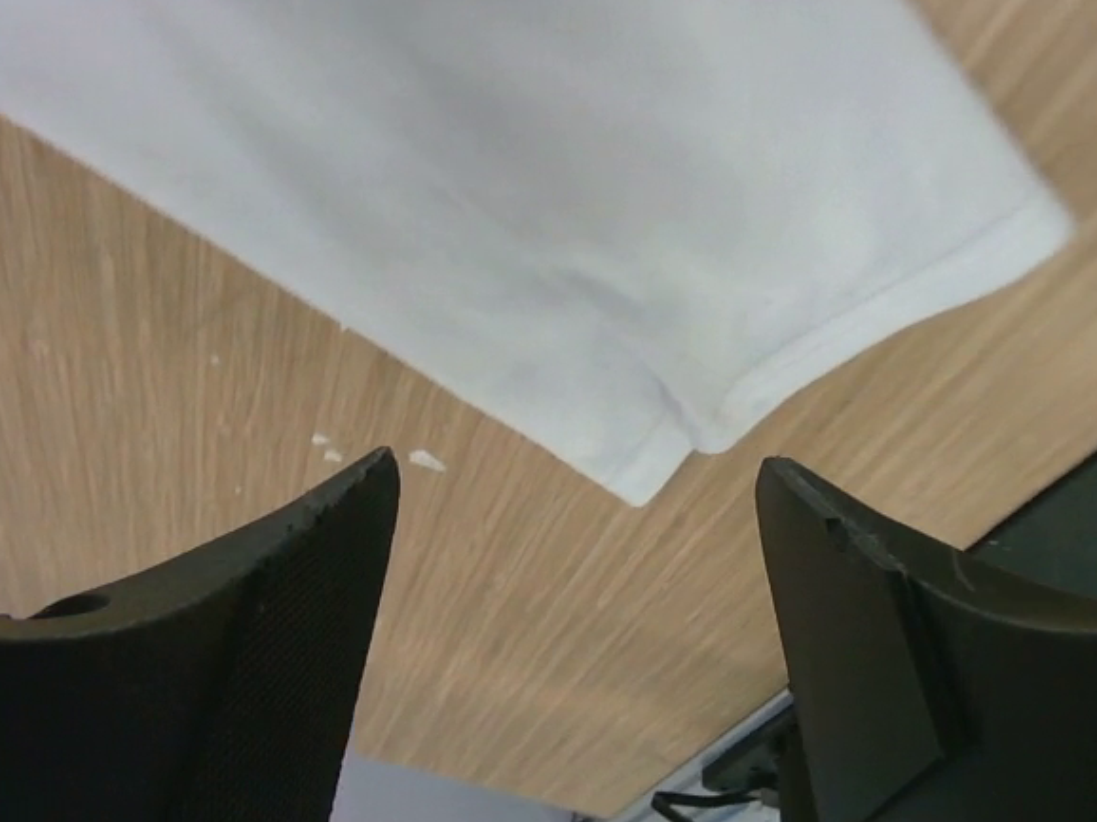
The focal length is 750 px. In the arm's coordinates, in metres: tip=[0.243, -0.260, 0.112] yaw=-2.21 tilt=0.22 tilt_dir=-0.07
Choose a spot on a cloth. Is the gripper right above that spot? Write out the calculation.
Cloth: at (625, 171)
Where the gripper would land: (625, 226)
Offset right in the image ≈ 0.000 m
Offset up in the image ≈ 0.018 m
Image right, in the arm's axes = (cos(yaw), sin(yaw)) = (cos(-2.21), sin(-2.21)) = (-0.597, -0.803)
Image up, in the arm's axes = (-sin(yaw), cos(yaw)) = (0.803, -0.597)
Move = offset right × image right + offset up × image up = 0.000 × (-0.597, -0.803) + 0.018 × (0.803, -0.597) = (0.014, -0.011) m
New position = tip + move = (0.243, -0.260) + (0.014, -0.011) = (0.257, -0.271) m
Distance to move = √(0.014² + (-0.011)²) = 0.018 m
Lined up (within 0.02 m)? 0.018 < 0.02, so yes
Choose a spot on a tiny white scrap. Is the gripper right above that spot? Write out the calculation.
Tiny white scrap: at (418, 456)
Where the gripper would land: (625, 226)
Offset right in the image ≈ -0.082 m
Offset up in the image ≈ -0.114 m
Image right, in the arm's axes = (cos(yaw), sin(yaw)) = (cos(-2.21), sin(-2.21)) = (-0.597, -0.803)
Image up, in the arm's axes = (-sin(yaw), cos(yaw)) = (0.803, -0.597)
Move = offset right × image right + offset up × image up = -0.082 × (-0.597, -0.803) + (-0.114) × (0.803, -0.597) = (-0.043, 0.134) m
New position = tip + move = (0.243, -0.260) + (-0.043, 0.134) = (0.200, -0.126) m
Distance to move = √((-0.043)² + 0.134²) = 0.141 m
Lined up (within 0.02 m)? 0.141 ≥ 0.02, so no
